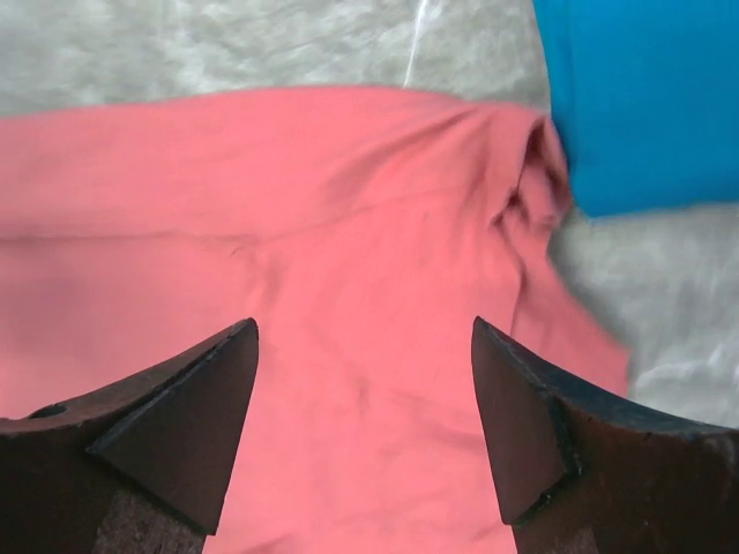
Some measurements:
Pixel (590, 328) appears at a camera distance of 285 mm.
Pixel (113, 350) appears at a camera distance of 387 mm.
The depth of pixel (655, 428) is 61 mm.
From the viewpoint of this photo, pixel (469, 25) is 282 mm away.
